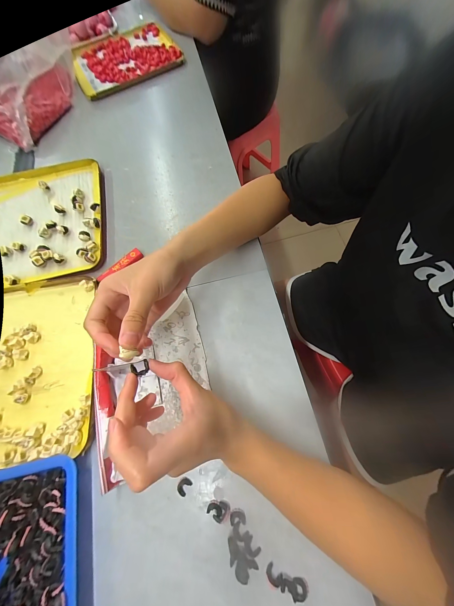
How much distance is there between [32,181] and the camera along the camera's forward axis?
415 mm

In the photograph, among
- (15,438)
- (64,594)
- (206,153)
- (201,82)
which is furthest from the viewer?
(201,82)

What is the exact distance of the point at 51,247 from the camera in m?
0.373

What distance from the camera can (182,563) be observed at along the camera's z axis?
0.230 m

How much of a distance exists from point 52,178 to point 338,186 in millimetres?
494

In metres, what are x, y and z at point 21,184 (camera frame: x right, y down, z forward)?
(-0.383, -0.220, 0.418)

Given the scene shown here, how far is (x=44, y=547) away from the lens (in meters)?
0.224

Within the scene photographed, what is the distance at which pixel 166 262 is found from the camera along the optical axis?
0.734 feet

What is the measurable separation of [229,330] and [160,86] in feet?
1.999

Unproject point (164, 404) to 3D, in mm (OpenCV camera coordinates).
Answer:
(-78, 127, 282)

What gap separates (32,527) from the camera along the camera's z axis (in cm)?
23.2

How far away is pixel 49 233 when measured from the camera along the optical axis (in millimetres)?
377

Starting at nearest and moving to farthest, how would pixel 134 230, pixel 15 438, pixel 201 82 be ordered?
pixel 15 438, pixel 134 230, pixel 201 82

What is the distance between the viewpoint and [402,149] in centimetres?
20.8

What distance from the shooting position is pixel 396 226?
25.6 centimetres

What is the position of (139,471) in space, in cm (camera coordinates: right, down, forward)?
(-5.3, 10.2, 13.6)

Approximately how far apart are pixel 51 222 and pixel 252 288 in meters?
0.352

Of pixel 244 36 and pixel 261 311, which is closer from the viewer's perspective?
pixel 261 311

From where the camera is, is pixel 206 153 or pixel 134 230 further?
pixel 206 153

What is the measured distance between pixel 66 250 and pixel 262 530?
464 mm

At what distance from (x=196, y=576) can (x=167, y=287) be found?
29.1 centimetres

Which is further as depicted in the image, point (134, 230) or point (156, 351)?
point (134, 230)

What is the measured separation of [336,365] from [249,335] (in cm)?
30.7
